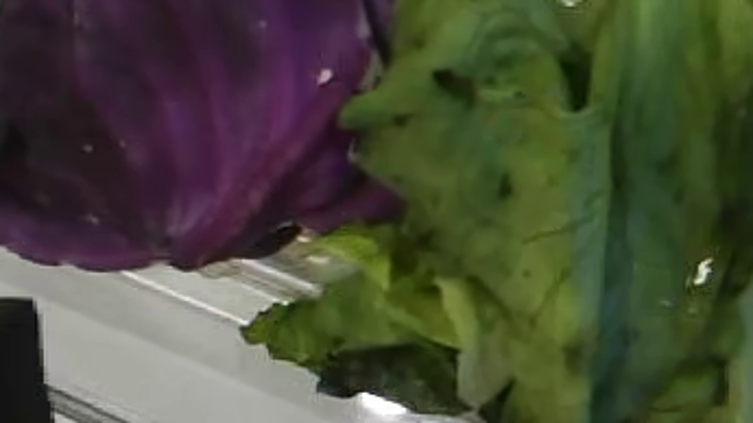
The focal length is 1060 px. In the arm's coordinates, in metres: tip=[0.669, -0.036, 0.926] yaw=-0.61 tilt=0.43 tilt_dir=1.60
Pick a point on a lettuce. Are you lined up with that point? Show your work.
Lettuce: pixel (636, 190)
Going straight down, the gripper lands at: (508, 282)
Offset right in the picture ≈ 0.019 m
Offset up in the picture ≈ 0.015 m
Picture right, in the arm's axes = (cos(yaw), sin(yaw)) = (cos(-0.61), sin(-0.61)) = (0.820, -0.573)
Picture up, in the arm's axes = (-sin(yaw), cos(yaw)) = (0.573, 0.820)
Move = offset right * picture right + offset up * picture up = 0.019 * (0.820, -0.573) + 0.015 * (0.573, 0.820) = (0.024, 0.001) m
Target = tip + move = (0.669, -0.036) + (0.024, 0.001) = (0.693, -0.035) m
Length of the move = sqrt(0.024^2 + 0.001^2) = 0.024 m
Lined up (within 0.02 m)? 0.024 >= 0.02, so no
